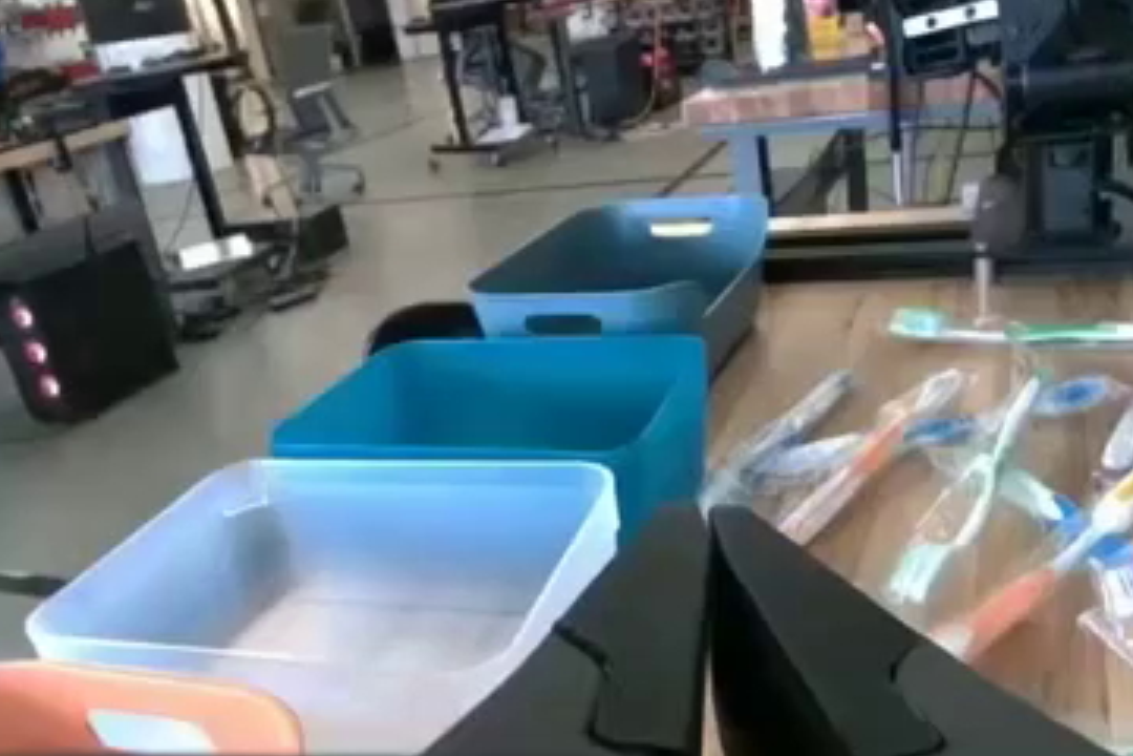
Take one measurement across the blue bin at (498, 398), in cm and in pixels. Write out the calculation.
Physical size ≈ 20.3 cm
Opposite edges: (272, 439), (703, 439)
Size in the image = 703 - 272 = 431 px
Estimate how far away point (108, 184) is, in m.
3.814
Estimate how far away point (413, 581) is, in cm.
44.3
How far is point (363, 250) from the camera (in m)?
4.911
